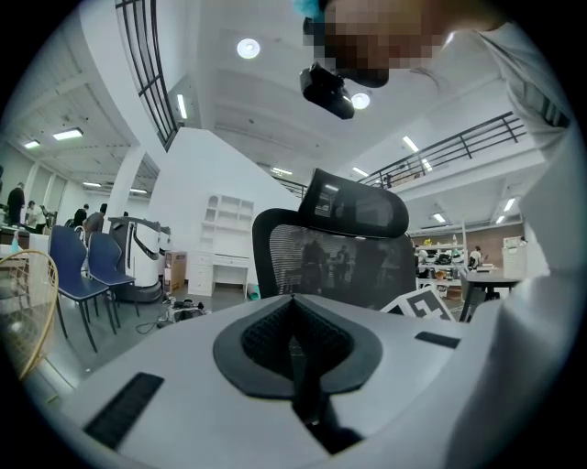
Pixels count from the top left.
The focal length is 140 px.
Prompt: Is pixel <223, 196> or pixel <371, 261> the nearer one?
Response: Pixel <371, 261>

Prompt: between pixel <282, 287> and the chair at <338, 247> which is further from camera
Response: The chair at <338, 247>

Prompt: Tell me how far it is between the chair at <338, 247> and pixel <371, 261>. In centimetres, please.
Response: 11.0 cm

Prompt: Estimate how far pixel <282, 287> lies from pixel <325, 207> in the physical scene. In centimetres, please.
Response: 20.9 cm

